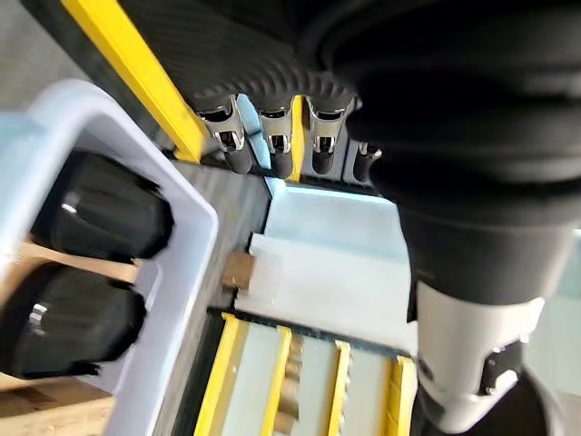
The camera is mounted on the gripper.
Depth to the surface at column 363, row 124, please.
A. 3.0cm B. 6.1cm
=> B. 6.1cm
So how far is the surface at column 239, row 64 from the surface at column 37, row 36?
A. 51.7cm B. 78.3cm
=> B. 78.3cm
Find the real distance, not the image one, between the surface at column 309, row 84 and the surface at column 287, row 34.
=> 2.0cm
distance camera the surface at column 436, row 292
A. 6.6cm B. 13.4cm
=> A. 6.6cm
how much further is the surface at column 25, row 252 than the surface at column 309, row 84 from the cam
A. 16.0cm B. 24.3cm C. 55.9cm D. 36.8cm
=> B. 24.3cm
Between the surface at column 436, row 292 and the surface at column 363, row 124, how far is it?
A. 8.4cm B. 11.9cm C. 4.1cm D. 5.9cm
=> C. 4.1cm
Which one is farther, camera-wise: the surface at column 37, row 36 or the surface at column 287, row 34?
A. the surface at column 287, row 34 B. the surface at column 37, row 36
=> B. the surface at column 37, row 36
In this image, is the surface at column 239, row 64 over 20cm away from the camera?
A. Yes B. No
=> B. No
